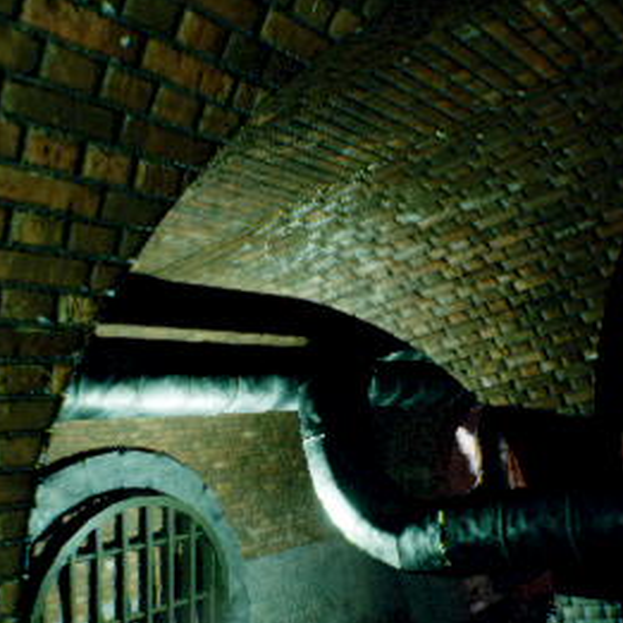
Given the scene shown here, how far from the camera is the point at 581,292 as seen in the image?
504 cm

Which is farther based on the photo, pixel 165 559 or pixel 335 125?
pixel 165 559

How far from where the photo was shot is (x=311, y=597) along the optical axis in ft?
32.7

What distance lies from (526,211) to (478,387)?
1.51 meters

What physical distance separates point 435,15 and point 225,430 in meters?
6.59

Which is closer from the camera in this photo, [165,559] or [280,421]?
[165,559]

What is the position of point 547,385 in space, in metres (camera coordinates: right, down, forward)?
(1.69, 0.55, 5.44)

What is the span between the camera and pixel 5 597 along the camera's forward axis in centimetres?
185

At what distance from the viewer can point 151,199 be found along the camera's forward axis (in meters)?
2.13

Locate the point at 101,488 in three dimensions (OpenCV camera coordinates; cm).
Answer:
(-211, 180, 748)

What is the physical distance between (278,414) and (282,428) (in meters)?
0.29

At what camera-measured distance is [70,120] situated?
188cm

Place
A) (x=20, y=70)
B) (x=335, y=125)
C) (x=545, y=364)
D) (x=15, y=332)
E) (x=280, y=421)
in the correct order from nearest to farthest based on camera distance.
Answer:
(x=20, y=70)
(x=15, y=332)
(x=335, y=125)
(x=545, y=364)
(x=280, y=421)

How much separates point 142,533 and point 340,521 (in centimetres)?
249

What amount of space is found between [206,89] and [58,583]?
6479 mm

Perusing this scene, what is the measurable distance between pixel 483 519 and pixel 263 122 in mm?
3248

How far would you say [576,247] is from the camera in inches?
192

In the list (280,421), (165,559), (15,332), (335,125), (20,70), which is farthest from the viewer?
(280,421)

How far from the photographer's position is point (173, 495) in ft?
26.9

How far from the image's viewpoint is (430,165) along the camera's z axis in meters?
4.54

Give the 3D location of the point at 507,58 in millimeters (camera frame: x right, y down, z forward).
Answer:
(880, -1102, 3651)

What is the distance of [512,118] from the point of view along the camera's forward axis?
417 centimetres

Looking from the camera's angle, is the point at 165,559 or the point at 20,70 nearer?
the point at 20,70
